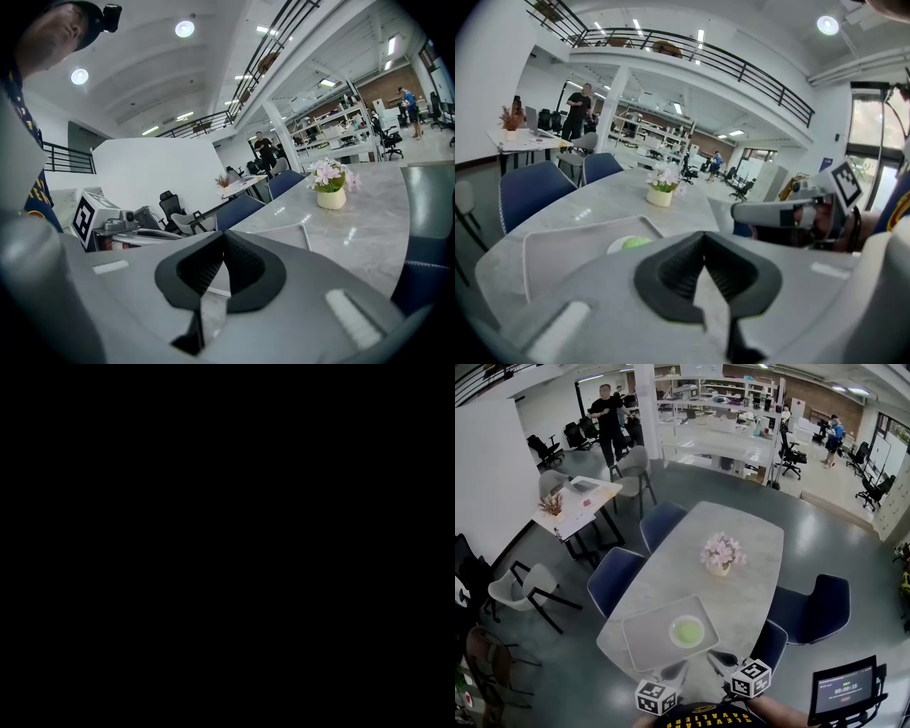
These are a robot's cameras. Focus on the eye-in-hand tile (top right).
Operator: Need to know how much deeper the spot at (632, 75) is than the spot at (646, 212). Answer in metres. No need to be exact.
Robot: 2.3
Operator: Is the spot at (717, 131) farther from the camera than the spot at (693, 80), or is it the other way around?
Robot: spot at (717, 131)
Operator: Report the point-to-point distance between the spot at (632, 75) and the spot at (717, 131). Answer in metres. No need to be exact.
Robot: 3.6
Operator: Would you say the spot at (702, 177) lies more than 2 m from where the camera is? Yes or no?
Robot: yes
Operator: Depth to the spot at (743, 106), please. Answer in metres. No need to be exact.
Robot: 2.2
